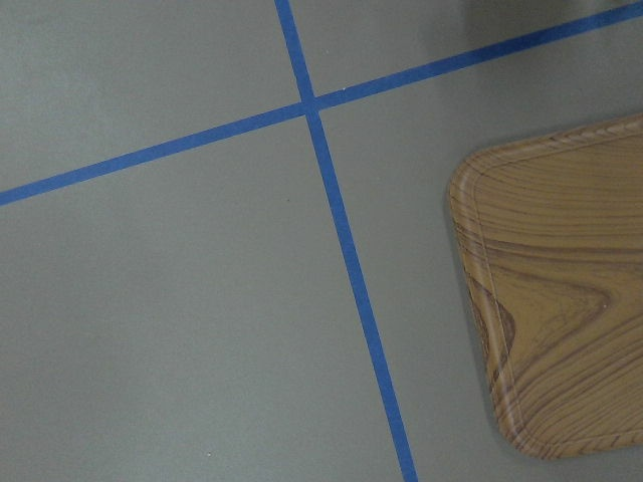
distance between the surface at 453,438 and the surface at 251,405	148 millimetres.
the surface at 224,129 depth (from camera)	344 millimetres.
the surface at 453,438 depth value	332 millimetres.
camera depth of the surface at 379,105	333 millimetres.
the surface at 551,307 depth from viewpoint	310 millimetres.
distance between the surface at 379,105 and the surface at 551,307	181 millimetres.
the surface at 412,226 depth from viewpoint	332 millimetres.
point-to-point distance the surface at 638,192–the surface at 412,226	147 millimetres.
